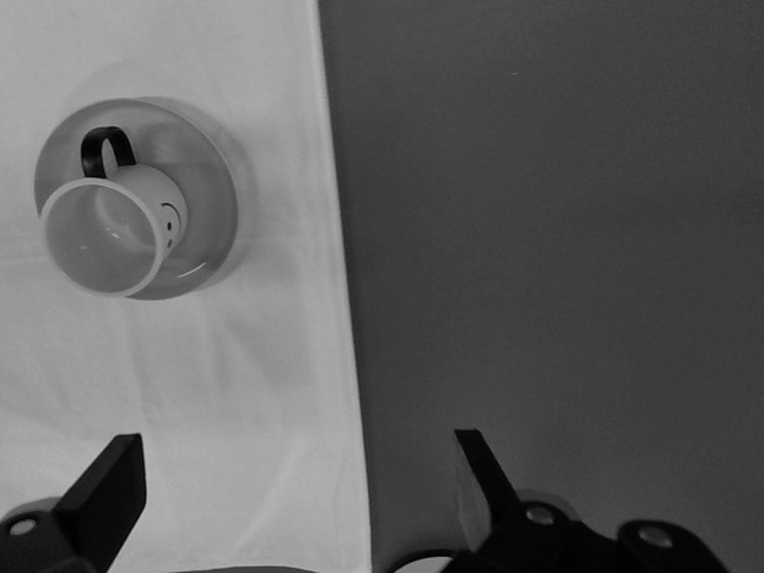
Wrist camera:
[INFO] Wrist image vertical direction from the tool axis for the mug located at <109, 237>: up
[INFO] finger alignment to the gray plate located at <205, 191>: 101 millimeters to the left / 76 millimeters up
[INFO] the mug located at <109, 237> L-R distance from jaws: 190 millimeters to the left
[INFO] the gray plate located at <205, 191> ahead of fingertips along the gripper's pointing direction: 317 millimeters
